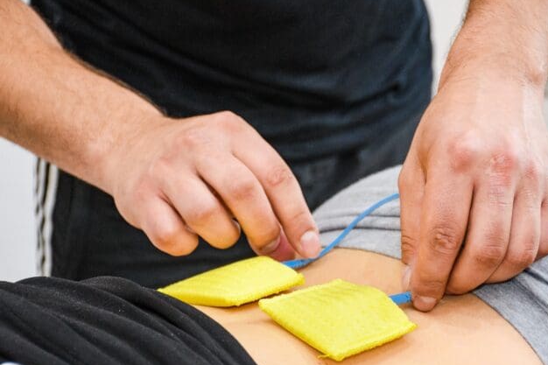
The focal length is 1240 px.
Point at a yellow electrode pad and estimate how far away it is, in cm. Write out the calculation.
Position in the image: (340, 318)
Opposite edges: (259, 305), (415, 325)
Size in the image = √((415 - 259)² + (325 - 305)²) = 157 px
Real size ≈ 9.2 cm
Depth = focal length × real size / size in the image = 1240 × 9.2 / 157 = 72.7 cm
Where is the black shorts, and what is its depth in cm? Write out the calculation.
Position in the image: (129, 249)
Opposite edges: (40, 255), (403, 157)
Size in the image = √((403 - 40)² + (255 - 157)²) = 376 px
Real size ≈ 32.7 cm
Depth = focal length × real size / size in the image = 1240 × 32.7 / 376 = 107.8 cm
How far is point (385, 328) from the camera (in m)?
0.72
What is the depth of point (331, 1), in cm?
108.5
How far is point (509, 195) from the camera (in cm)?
74.0
